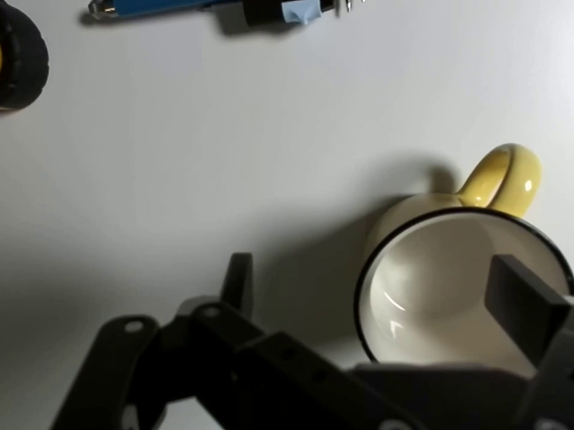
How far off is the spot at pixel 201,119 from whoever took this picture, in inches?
Looks like 11.3 in.
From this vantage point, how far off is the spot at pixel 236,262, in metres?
Around 0.149 m.
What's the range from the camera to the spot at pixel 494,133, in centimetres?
26.0 cm or so.
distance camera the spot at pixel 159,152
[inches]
I'd say 11.6 in.
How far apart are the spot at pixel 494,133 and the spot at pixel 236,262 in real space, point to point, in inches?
My estimate is 7.5 in.
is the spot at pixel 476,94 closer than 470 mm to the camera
yes
